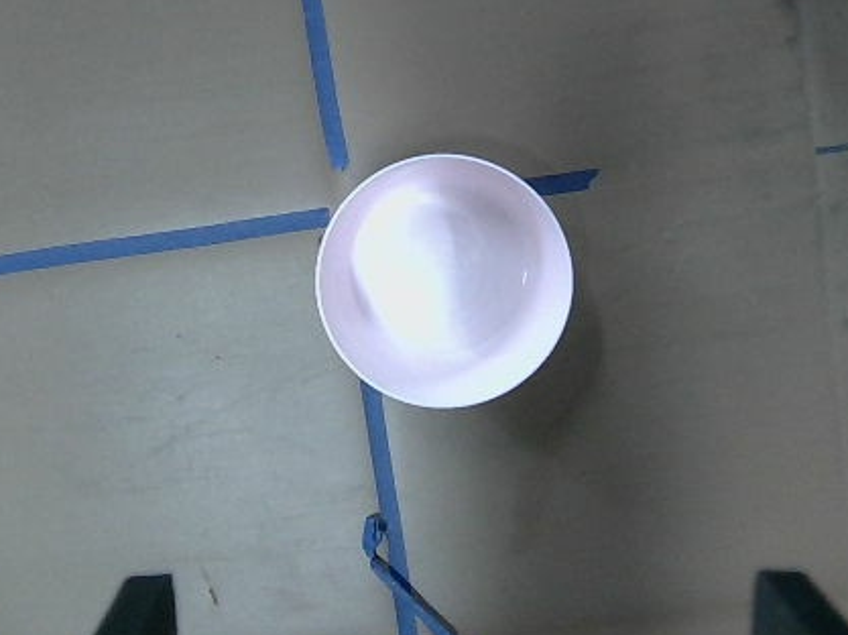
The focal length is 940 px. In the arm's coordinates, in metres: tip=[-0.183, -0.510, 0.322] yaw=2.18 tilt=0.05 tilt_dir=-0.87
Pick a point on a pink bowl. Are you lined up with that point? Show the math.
Pink bowl: at (444, 279)
Going straight down, the gripper lands at: (450, 287)
Error right in the image ≈ -0.004 m
Error up in the image ≈ 0.004 m
Image right, in the arm's axes = (cos(yaw), sin(yaw)) = (cos(2.18), sin(2.18)) = (-0.572, 0.820)
Image up, in the arm's axes = (-sin(yaw), cos(yaw)) = (-0.820, -0.572)
Move = error right × image right + error up × image up = -0.004 × (-0.572, 0.820) + 0.004 × (-0.820, -0.572) = (-0.001, -0.006) m
Target = tip + move = (-0.183, -0.510) + (-0.001, -0.006) = (-0.184, -0.516) m
Length of the move = √((-0.001)² + (-0.006)²) = 0.006 m
Lined up (within 0.02 m)? 0.006 < 0.02, so yes
